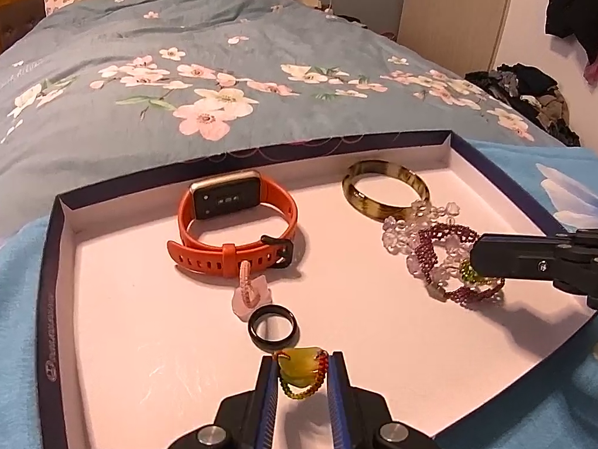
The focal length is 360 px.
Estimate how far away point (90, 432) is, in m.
0.121
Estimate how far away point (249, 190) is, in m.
0.203
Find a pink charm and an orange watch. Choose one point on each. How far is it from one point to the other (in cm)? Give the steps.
Pink charm: pixel (252, 293), depth ≈ 16.8 cm
Orange watch: pixel (232, 192), depth ≈ 20.1 cm
Offset in the image plane ≈ 5.8 cm
Depth offset = 20.1 - 16.8 = 3.3 cm
Straight-line distance = √(offset in the image plane² + depth offset²) = √(5.8² + 3.3²) = 6.7 cm
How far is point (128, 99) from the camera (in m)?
0.411
